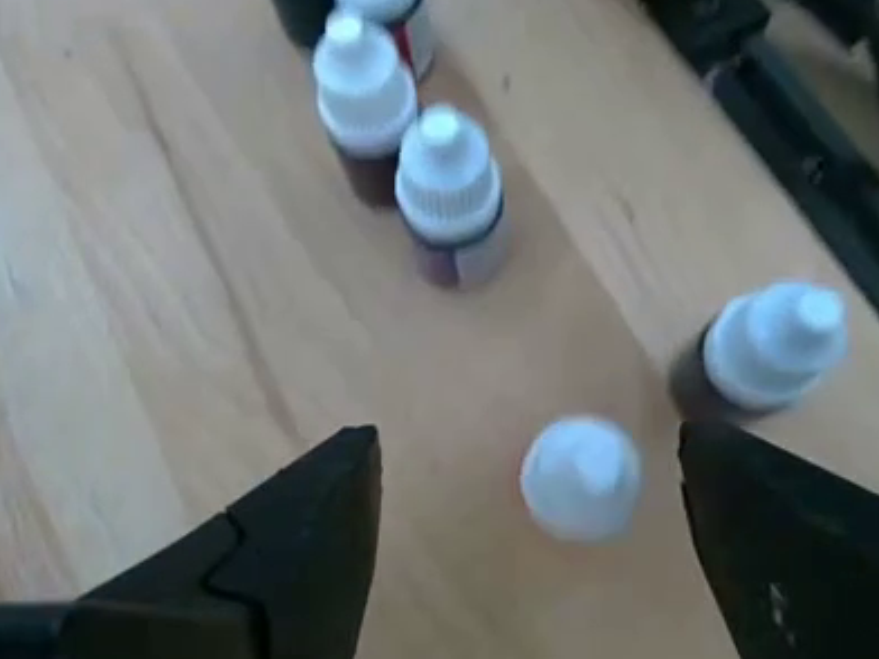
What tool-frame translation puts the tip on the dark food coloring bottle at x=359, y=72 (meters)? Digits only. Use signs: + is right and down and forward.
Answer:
(-0.03, -0.05, +0.03)
